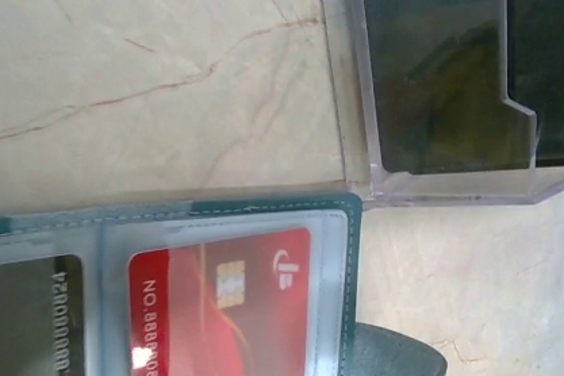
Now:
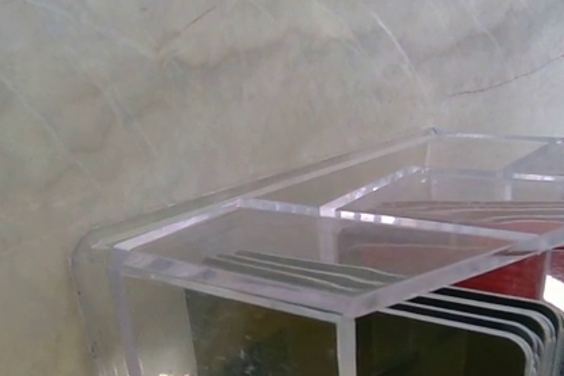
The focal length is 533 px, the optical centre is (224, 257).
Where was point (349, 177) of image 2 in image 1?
out of view
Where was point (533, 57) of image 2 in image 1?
out of view
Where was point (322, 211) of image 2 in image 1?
out of view
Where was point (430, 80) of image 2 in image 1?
out of view
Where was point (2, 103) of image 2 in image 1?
out of view
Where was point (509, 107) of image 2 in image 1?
out of view
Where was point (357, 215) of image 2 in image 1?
out of view
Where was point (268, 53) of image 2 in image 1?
out of view
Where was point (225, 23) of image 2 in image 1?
out of view
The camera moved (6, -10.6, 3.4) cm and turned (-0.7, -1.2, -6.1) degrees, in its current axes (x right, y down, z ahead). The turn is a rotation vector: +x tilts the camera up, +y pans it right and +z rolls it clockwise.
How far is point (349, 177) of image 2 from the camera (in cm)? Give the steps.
In image 1: out of view, so can't triangulate
Estimated depth: about 11.7 cm
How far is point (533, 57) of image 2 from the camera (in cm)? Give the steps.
In image 1: out of view, so can't triangulate
Estimated depth: about 15.0 cm
